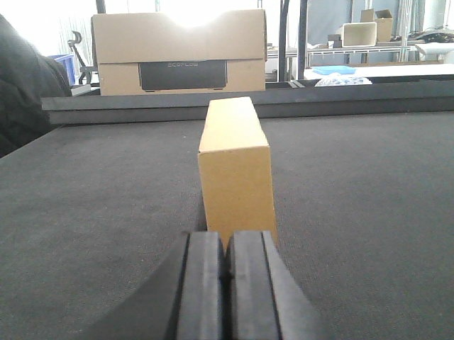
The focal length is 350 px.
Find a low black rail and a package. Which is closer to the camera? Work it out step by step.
Low black rail: pixel (284, 99), depth ≈ 98.2 cm
Package: pixel (235, 166), depth ≈ 26.9 cm
Depths: 26.9 < 98.2
Answer: package
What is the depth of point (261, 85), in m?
1.000
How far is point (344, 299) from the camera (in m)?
0.311
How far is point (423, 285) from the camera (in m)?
0.322
